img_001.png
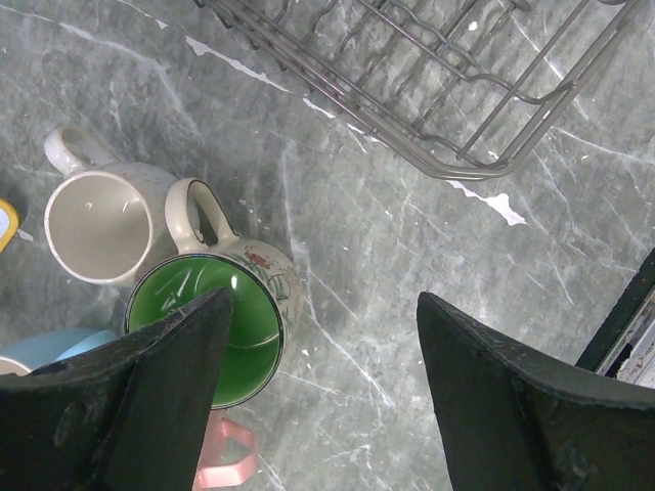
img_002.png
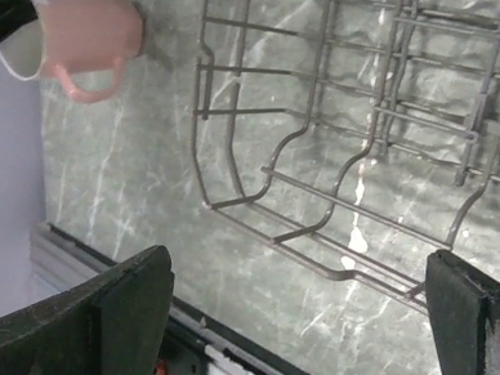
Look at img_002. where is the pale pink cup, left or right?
left
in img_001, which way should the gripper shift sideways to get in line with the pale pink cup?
left
